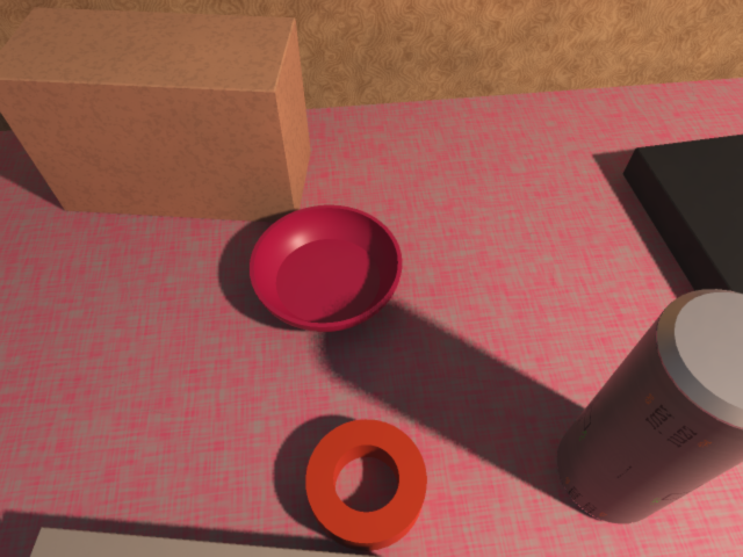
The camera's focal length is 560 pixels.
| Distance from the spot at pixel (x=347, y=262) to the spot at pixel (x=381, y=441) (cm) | 12.4 |
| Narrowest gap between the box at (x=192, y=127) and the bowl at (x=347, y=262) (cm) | 1.0 |
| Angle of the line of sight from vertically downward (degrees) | 35 |
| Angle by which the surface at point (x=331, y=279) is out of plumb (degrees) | 90 |
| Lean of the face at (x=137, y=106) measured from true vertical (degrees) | 0 |
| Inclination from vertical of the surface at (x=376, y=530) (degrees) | 90 |
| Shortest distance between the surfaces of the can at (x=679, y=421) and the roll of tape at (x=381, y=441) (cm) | 6.9 |
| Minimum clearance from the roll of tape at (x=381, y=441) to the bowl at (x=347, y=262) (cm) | 5.4 |
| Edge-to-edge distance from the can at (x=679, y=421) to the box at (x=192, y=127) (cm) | 21.6 |
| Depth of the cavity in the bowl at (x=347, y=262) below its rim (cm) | 1.9 |
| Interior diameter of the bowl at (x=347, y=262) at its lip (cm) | 8.7 |
